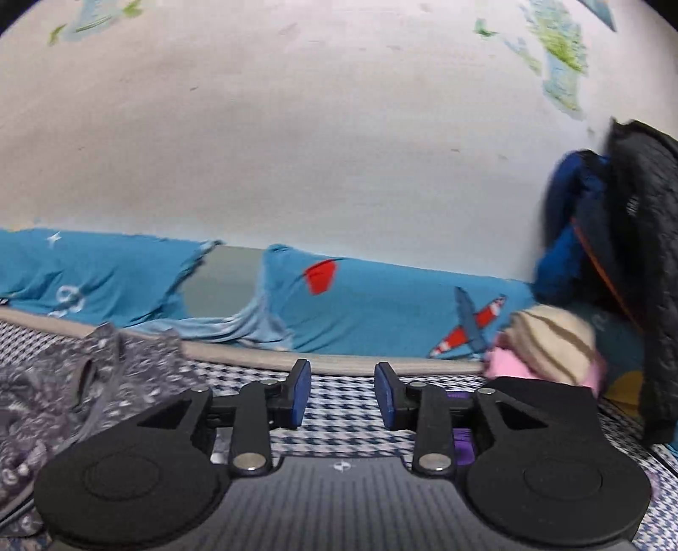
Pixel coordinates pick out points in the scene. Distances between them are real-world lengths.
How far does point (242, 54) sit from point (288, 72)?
0.105 meters

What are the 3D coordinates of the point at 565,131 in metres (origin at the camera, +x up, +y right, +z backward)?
(0.437, 0.597, -0.608)

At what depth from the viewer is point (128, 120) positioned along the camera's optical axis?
0.453 meters

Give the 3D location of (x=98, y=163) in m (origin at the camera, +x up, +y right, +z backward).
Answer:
(0.268, -0.496, -0.464)

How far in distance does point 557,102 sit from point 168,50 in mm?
942

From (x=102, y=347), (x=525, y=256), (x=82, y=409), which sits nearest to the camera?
(x=82, y=409)

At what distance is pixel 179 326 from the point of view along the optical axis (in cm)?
46.0

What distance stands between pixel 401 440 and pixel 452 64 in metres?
0.721

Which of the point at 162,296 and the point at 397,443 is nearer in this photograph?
the point at 397,443

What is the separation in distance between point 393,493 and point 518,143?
78.9cm

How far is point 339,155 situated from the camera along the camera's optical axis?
0.554 meters

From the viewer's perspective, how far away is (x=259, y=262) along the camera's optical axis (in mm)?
510

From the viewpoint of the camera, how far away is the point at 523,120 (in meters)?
0.584

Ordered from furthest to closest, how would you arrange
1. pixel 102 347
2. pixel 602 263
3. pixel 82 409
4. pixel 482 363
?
pixel 482 363 > pixel 602 263 > pixel 102 347 > pixel 82 409

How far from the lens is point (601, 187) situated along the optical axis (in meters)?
0.453

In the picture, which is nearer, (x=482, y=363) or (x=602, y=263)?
(x=602, y=263)

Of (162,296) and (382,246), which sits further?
(382,246)

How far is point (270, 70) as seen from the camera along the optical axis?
48.1 cm

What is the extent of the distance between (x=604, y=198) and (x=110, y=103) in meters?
1.016

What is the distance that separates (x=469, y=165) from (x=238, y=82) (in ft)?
1.639

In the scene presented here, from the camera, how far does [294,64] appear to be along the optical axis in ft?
1.593

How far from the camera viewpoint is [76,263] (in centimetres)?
42.6

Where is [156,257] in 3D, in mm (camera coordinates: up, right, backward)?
(63, -312, -465)
